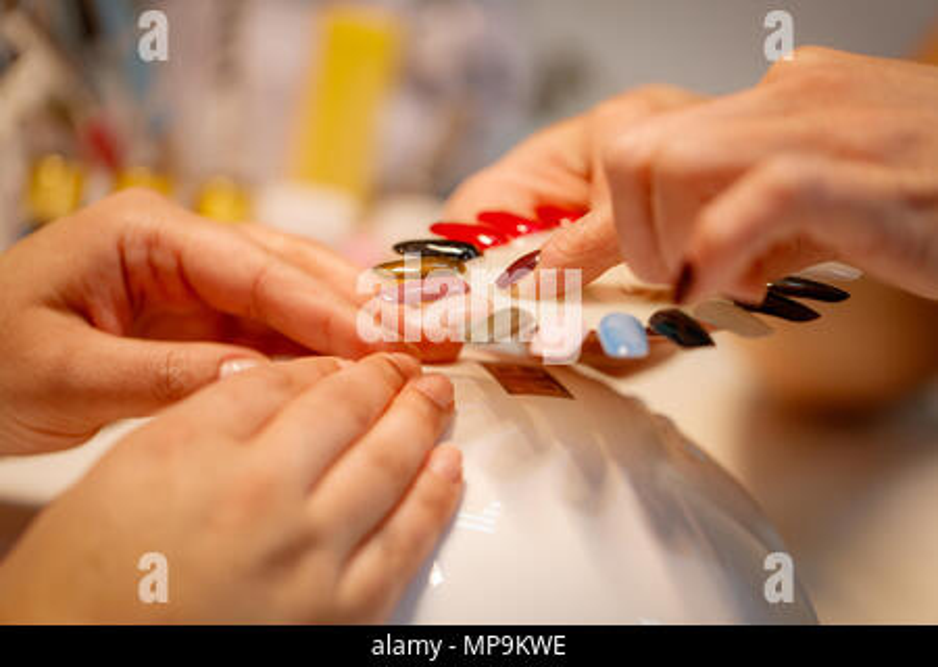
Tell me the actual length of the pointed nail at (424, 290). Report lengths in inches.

1.1

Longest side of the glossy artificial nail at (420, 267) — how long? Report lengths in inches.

1.0

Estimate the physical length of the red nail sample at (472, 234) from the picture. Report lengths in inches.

1.1

